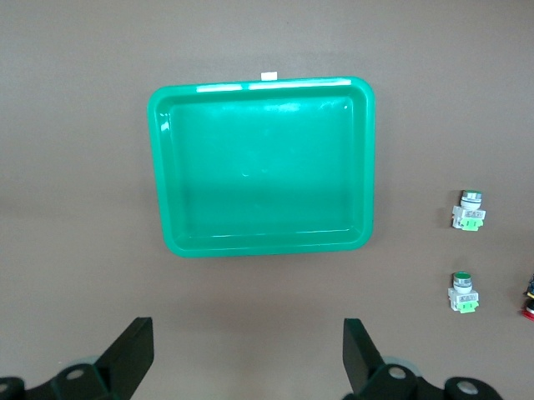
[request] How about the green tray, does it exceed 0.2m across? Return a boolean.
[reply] True
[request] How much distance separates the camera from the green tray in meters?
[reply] 0.513
